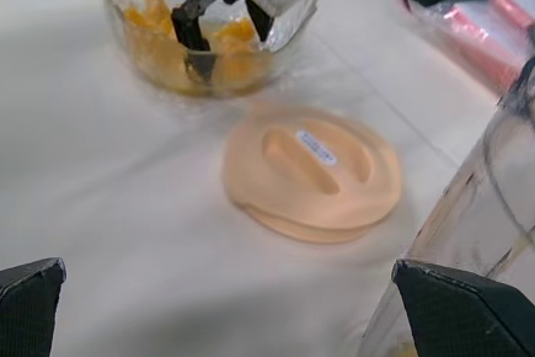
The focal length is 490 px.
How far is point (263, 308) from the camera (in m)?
0.284
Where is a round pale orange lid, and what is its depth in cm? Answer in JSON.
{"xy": [311, 172], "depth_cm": 33.7}
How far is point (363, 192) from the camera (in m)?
0.331
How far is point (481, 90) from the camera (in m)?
0.471
